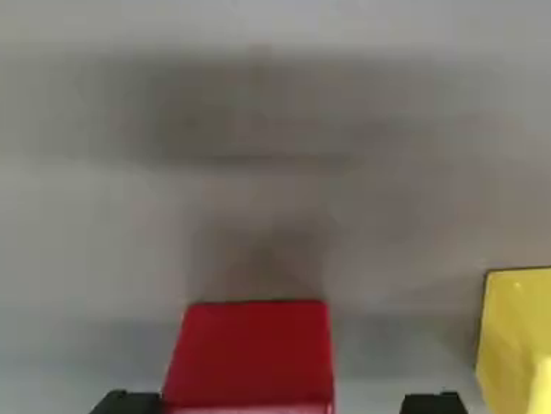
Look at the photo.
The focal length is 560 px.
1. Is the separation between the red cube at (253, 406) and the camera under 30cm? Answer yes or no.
yes
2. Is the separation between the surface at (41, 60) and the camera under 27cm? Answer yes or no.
yes
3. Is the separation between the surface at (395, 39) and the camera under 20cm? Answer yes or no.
yes
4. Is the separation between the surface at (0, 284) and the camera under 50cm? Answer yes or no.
yes
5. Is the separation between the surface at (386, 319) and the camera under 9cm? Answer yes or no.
no
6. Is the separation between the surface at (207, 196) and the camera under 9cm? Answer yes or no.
no
